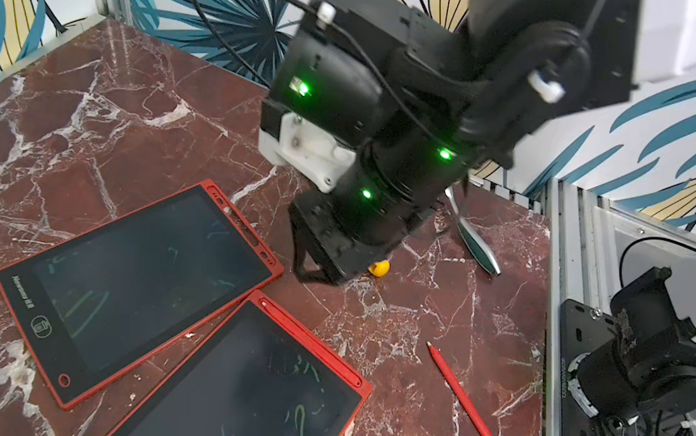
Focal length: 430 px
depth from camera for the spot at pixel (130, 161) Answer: 48.6 centimetres
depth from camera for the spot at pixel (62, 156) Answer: 46.6 centimetres
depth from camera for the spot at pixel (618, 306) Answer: 38.9 centimetres
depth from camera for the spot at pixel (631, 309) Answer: 37.5 centimetres
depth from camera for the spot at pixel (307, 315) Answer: 42.4 centimetres
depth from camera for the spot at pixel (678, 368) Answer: 34.2 centimetres
